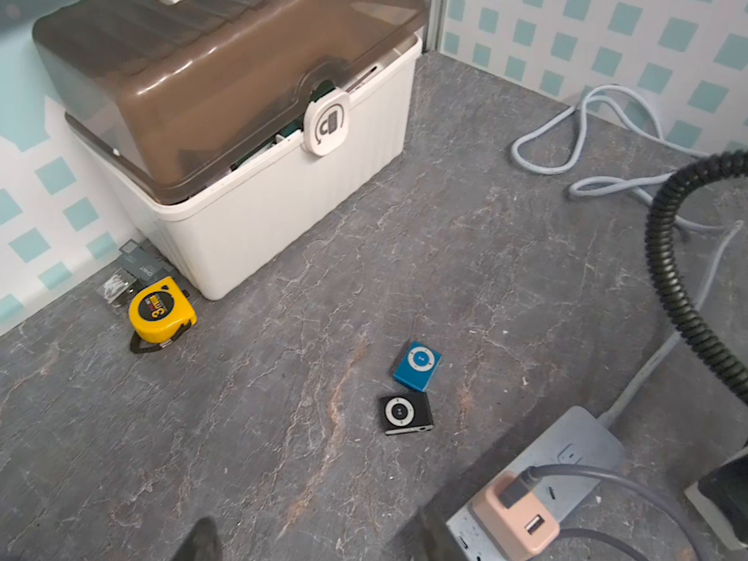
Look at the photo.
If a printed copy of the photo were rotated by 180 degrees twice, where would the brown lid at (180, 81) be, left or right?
Left
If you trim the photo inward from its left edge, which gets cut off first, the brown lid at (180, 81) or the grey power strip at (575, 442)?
The brown lid
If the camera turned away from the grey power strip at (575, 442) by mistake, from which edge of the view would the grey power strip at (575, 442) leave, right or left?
Right
